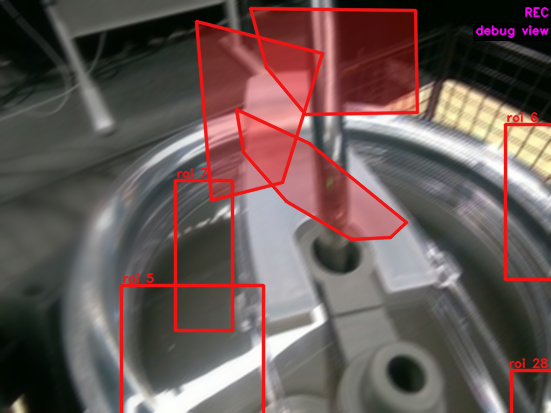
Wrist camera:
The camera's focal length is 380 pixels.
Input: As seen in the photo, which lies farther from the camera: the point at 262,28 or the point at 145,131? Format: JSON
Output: {"result": "point at 262,28"}
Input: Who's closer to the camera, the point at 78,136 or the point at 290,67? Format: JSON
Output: {"result": "point at 78,136"}
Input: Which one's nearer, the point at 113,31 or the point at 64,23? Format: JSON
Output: {"result": "point at 64,23"}
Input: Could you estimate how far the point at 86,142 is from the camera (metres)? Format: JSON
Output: {"result_m": 1.52}
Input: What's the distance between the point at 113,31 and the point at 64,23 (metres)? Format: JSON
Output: {"result_m": 0.40}
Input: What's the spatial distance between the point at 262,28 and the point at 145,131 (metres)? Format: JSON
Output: {"result_m": 1.10}
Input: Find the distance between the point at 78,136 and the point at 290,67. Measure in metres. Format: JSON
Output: {"result_m": 1.03}
